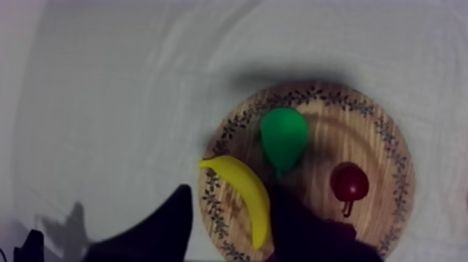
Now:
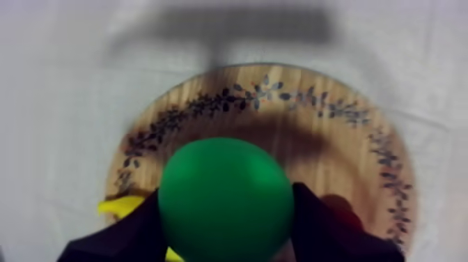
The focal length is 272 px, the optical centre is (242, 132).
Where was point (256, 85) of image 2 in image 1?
[307, 91]
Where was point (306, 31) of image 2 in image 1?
[336, 61]
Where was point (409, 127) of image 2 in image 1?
[404, 121]
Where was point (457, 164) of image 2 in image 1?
[445, 149]
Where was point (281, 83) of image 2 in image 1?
[321, 90]
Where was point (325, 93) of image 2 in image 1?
[346, 96]
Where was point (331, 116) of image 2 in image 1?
[350, 110]
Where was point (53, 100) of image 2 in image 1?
[171, 96]
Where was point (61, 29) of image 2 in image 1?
[181, 51]
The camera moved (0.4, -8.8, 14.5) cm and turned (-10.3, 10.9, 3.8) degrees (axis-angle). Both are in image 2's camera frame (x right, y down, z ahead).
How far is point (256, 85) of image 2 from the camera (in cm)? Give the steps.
Match in image 1: (307, 91)
Lens distortion: small
With the camera's turn undone = (307, 91) rotated by (10.3, -10.9, -3.8) degrees = (251, 38)
Parallax in y = 38 - 85 = -47 px
Pixels from centre = 38 - 132 = -94 px
Depth = (focal length * move down - pixels from centre * move ahead) / parallax = (272 * (-8.8) - (-94) * 14.5) / (-47) = (-2393.6 - (-1363)) / (-47) = -1030.6 / (-47) = 21.9 cm
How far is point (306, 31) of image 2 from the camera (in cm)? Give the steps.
Match in image 1: (336, 61)
Lens distortion: too large to triangulate
Estimated depth ~ 21.3 cm
